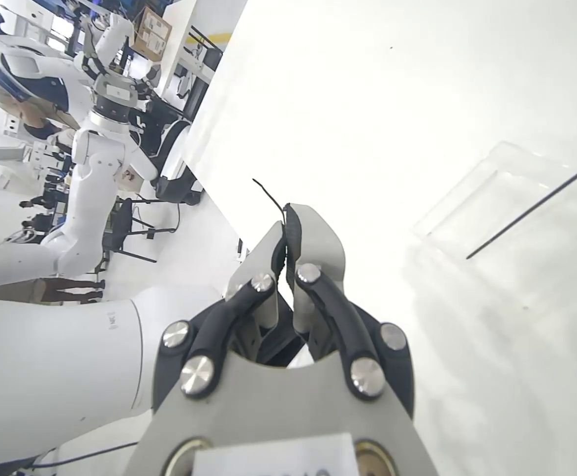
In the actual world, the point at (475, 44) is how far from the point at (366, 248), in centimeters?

23.5 centimeters

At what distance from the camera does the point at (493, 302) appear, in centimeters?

18.3 centimeters

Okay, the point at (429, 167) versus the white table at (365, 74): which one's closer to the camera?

the point at (429, 167)

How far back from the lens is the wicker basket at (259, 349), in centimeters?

There isn't a wicker basket in this view.

